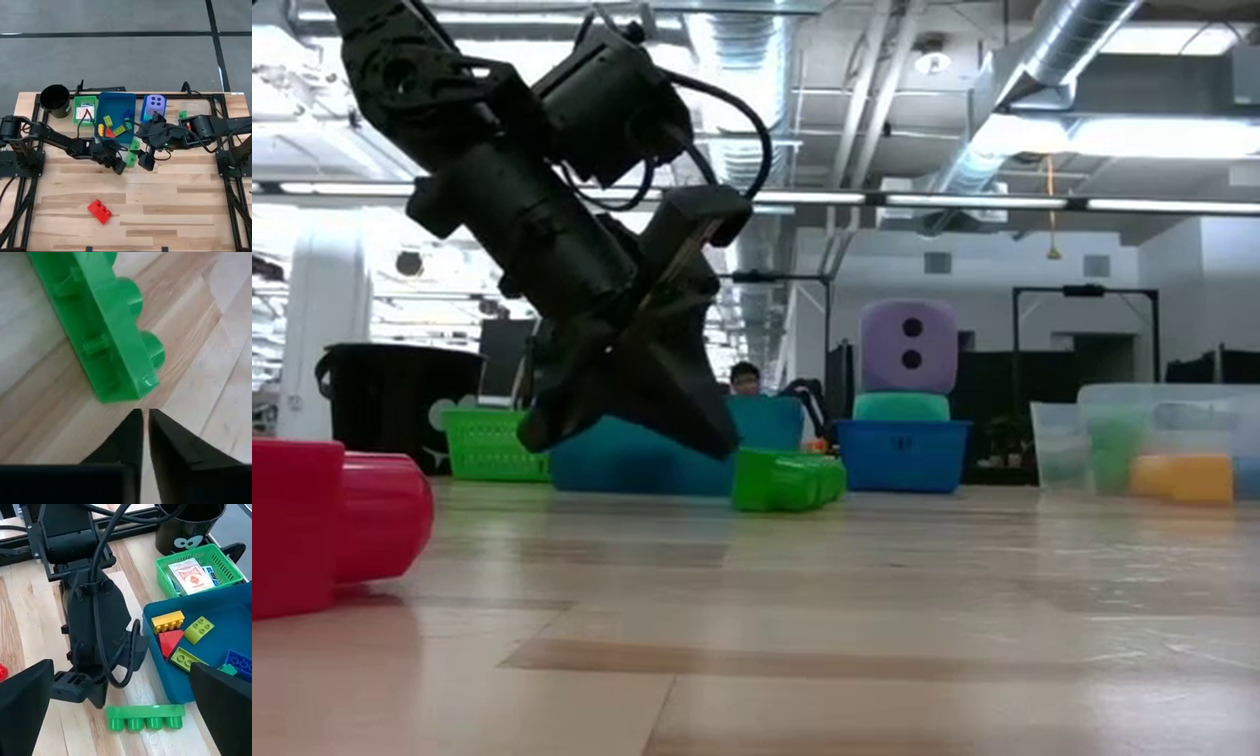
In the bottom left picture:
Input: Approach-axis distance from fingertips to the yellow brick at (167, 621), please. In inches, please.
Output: 12.8
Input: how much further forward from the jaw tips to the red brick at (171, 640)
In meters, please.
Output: 0.294
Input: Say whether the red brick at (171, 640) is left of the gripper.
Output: no
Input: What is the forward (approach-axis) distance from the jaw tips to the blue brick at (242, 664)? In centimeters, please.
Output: 27.3
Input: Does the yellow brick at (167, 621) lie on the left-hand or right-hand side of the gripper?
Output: right
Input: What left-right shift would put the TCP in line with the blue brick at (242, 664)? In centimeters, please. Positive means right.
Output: 25.0
